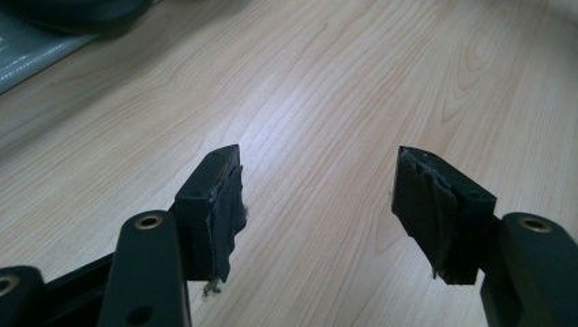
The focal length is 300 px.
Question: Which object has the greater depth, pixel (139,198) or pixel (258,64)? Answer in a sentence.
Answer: Comparing pixel (139,198) with pixel (258,64), the object at greater depth is pixel (258,64).

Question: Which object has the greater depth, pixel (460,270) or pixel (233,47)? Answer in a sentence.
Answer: Comparing pixel (460,270) with pixel (233,47), the object at greater depth is pixel (233,47).

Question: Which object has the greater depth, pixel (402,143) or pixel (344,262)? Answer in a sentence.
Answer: Comparing pixel (402,143) with pixel (344,262), the object at greater depth is pixel (402,143).

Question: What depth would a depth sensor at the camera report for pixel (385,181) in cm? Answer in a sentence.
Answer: Relative to the camera, pixel (385,181) sits at a depth of 20 cm.

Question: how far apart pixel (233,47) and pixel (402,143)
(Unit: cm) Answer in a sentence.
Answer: The 3D distance between pixel (233,47) and pixel (402,143) comes to 15 cm.

